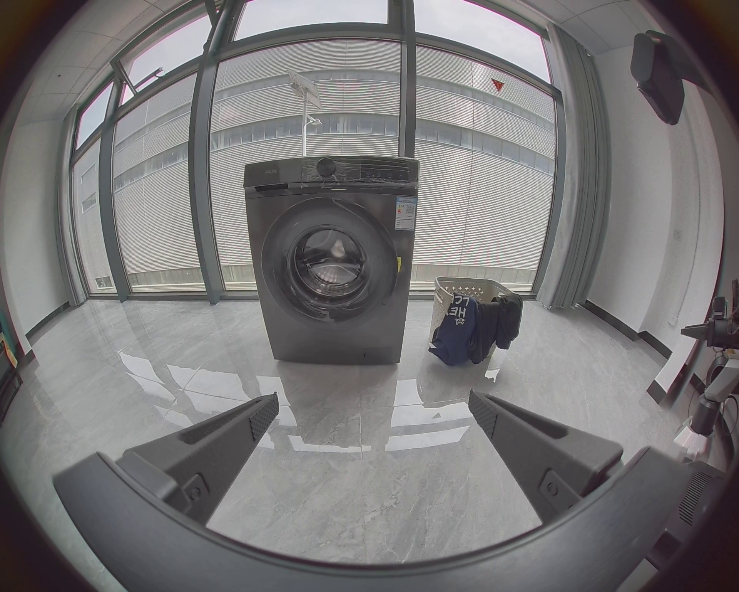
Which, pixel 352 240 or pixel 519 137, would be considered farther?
pixel 519 137

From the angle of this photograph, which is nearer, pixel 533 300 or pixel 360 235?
pixel 360 235

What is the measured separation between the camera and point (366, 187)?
0.586 meters

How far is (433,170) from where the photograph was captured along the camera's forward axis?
1260 millimetres

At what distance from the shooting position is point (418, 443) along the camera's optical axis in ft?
1.838

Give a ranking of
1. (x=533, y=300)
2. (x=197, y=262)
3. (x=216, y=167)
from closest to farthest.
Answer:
(x=216, y=167) → (x=197, y=262) → (x=533, y=300)

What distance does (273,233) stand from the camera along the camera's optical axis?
641 mm

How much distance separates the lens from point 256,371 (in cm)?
81.9

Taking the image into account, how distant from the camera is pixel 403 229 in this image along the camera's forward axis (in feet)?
2.131

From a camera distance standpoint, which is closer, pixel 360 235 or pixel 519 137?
pixel 360 235

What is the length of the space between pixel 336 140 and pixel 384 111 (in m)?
0.381

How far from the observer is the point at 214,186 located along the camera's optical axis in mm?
1172

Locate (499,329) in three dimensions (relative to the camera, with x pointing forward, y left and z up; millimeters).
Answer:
(804, -587, -153)

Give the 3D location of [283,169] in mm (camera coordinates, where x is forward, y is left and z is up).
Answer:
(549, 276, 409)

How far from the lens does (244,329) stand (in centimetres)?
112.2

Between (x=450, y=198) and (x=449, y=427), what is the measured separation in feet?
4.754

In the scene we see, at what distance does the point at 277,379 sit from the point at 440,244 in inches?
55.87

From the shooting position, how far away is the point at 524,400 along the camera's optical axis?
66.8cm

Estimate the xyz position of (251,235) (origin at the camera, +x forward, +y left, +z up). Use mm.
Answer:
(639, 420, 217)

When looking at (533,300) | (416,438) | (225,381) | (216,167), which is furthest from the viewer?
(533,300)

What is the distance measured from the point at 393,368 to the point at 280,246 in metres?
0.702

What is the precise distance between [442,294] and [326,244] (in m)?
0.539

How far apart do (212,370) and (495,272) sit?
7.109ft
